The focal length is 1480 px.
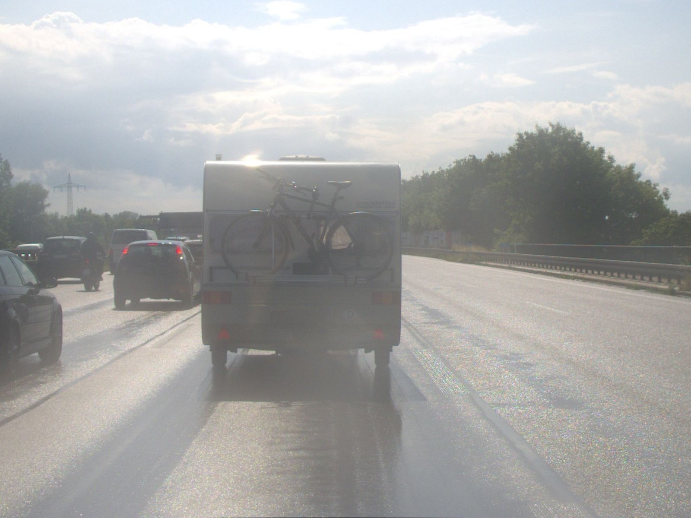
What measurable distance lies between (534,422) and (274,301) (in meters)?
4.09

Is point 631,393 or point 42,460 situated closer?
point 42,460

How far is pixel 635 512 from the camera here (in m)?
8.22

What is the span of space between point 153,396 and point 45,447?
11.0 feet

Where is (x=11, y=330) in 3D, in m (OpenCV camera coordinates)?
(-3.38, 0.72, 14.92)

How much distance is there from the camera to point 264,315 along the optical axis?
15.5 metres

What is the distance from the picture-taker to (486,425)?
12.4m

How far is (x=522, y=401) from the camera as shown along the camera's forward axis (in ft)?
44.8

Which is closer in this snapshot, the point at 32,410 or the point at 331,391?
the point at 32,410

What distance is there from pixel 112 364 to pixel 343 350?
10.2ft

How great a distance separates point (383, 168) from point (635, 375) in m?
3.71

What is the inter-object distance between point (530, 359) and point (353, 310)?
394 centimetres

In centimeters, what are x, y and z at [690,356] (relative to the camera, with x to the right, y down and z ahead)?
(439, 123, 1891)

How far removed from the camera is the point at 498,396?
14203 millimetres

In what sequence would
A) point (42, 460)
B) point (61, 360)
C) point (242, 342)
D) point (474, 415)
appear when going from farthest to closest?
point (61, 360)
point (242, 342)
point (474, 415)
point (42, 460)

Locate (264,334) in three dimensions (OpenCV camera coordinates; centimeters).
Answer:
(-85, 79, 1556)

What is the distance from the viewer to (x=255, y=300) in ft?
50.8

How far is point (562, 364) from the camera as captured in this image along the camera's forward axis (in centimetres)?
1771

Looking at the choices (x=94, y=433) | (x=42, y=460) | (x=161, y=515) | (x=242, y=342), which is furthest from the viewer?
(x=242, y=342)

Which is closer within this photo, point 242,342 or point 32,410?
point 32,410

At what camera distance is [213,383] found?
51.0 ft

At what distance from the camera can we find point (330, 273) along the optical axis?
1570 centimetres

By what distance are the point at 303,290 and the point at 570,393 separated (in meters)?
2.95
